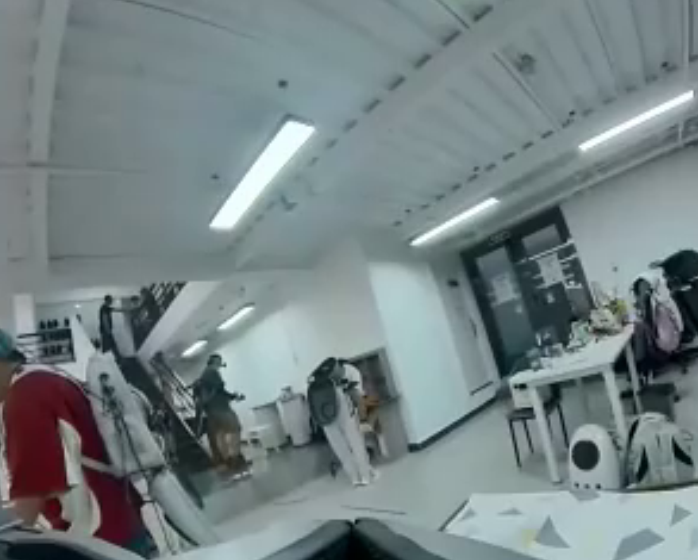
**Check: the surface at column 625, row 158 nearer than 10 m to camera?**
yep

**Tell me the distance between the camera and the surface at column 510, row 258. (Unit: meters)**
4.99 m

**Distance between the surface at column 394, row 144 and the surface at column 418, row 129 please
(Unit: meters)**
0.25 m

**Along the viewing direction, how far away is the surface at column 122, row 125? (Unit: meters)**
2.06 m

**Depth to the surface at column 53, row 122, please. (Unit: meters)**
1.79 m

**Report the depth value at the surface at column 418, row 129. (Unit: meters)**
3.14 m

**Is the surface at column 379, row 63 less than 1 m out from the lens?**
nope

